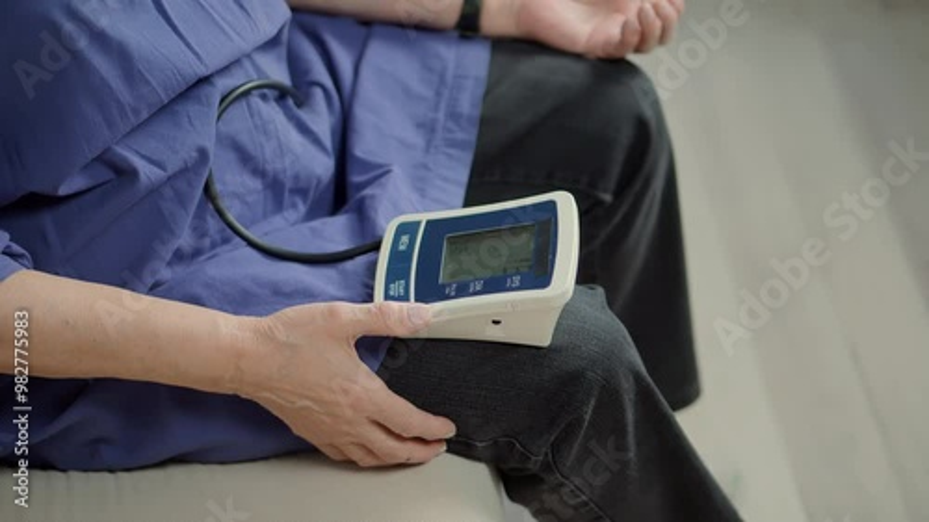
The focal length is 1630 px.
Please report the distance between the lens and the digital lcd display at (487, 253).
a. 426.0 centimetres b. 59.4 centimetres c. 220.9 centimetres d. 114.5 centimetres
d. 114.5 centimetres

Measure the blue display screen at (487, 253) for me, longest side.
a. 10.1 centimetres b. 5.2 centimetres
a. 10.1 centimetres

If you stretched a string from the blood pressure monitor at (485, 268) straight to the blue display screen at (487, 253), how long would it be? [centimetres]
1.7 centimetres

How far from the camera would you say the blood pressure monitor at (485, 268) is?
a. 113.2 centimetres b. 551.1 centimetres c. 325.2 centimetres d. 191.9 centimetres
a. 113.2 centimetres

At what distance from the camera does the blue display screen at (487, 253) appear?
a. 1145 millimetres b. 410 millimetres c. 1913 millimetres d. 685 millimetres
a. 1145 millimetres

